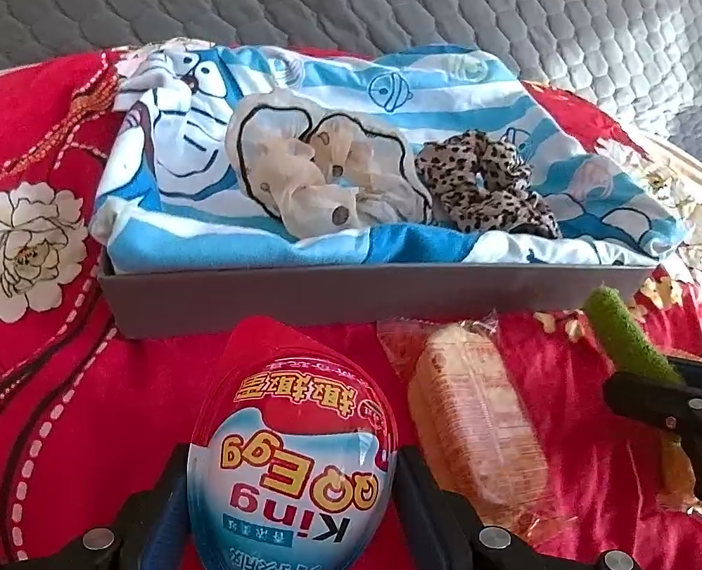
Tell me the distance from the viewpoint to the spot at pixel <342, 407>. Roughly 9.2 centimeters
Tell me the distance from the viewpoint to the spot at pixel <541, 171>. Roughly 30.3 centimeters
Tell me the distance from the viewpoint to the spot at pixel <651, 462>. Roughly 16.7 centimeters
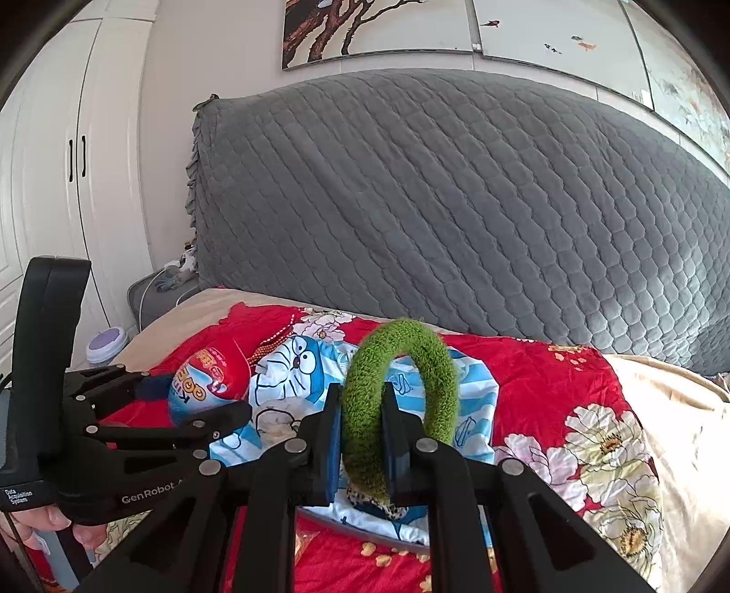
Tell me the distance from the viewpoint to the spot at pixel <168, 329>. Roughly 54.1 centimeters
Tell me the distance from the viewpoint to the spot at pixel <410, 531>. Roughly 18.3 centimeters
Tell me the distance from the viewpoint to the spot at pixel <388, 552>. Roughly 19.5 centimeters
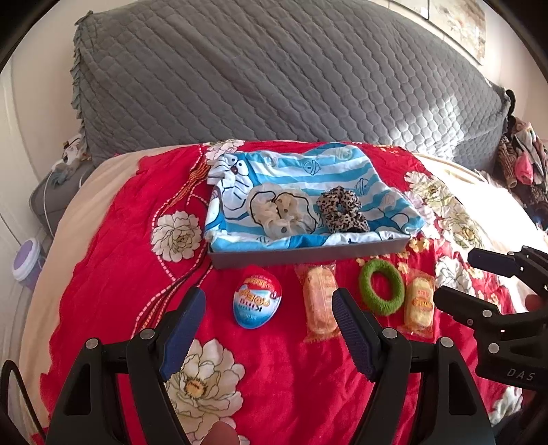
Tell me the distance from the viewpoint to the spot at pixel <262, 391>. Roughly 18.2 centimeters
Tell me the distance from the viewpoint to the spot at pixel <337, 383>. Roughly 17.9 centimeters
Tell me the distance from the viewpoint to the spot at pixel <387, 337>. Roughly 6.9 centimeters
